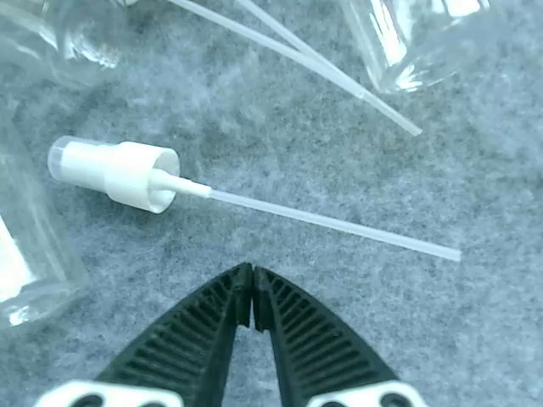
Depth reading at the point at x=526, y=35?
0.142 m
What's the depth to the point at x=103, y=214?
0.144 m
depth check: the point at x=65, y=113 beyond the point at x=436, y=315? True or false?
true
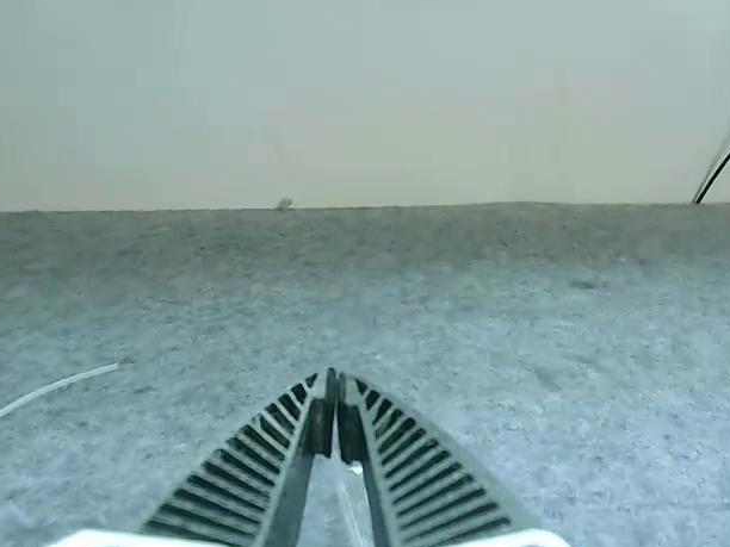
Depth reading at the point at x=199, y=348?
0.322 m
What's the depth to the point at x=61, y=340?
0.324 m
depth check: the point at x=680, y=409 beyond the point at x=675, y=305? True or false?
false
